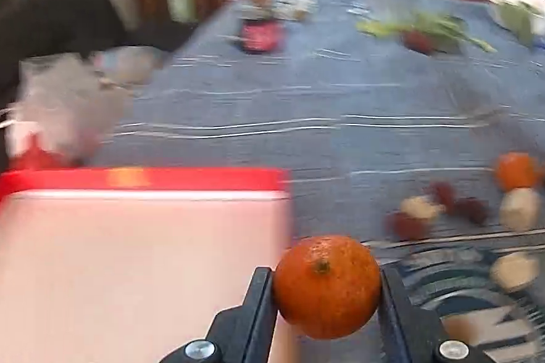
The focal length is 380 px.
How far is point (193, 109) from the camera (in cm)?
38.6
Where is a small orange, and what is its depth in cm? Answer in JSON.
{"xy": [514, 170], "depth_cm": 27.6}
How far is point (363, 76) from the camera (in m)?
0.437
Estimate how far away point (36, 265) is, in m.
0.216
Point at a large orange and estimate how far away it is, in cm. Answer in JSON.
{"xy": [325, 281], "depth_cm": 10.0}
